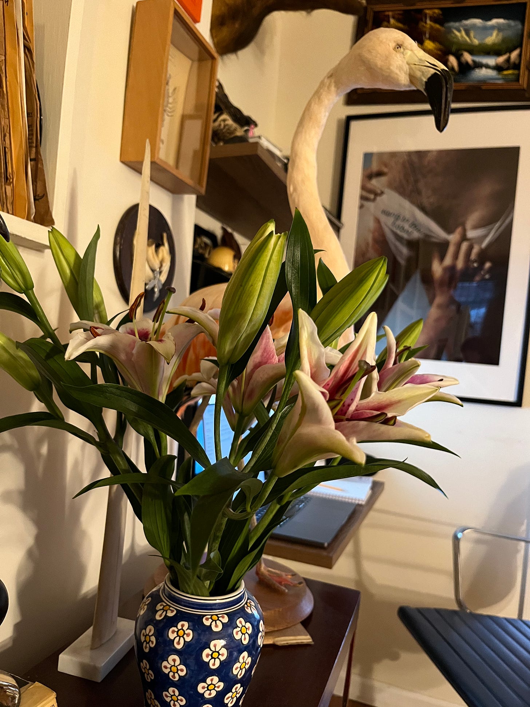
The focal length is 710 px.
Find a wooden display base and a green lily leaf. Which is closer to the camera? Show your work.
Wooden display base: pixel (266, 597), depth ≈ 117.7 cm
Green lily leaf: pixel (298, 282), depth ≈ 77.2 cm
Compare the depths: 77.2 < 117.7
Closer to the camera: green lily leaf
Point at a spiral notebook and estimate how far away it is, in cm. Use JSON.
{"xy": [345, 489], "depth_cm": 183.0}
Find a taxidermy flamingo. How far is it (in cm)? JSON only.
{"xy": [303, 193], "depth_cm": 125.4}
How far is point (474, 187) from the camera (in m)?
2.27
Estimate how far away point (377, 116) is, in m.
2.37
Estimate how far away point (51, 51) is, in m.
0.95
